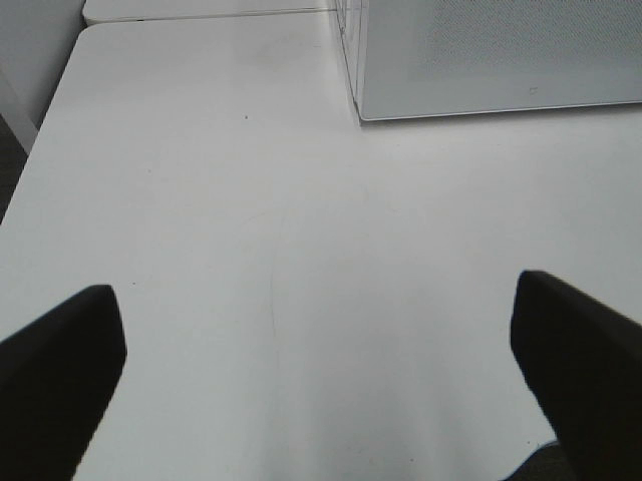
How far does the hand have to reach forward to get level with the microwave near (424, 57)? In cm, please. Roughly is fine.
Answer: 39 cm.
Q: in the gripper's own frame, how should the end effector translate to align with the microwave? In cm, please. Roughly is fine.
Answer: 11 cm right and 5 cm up.
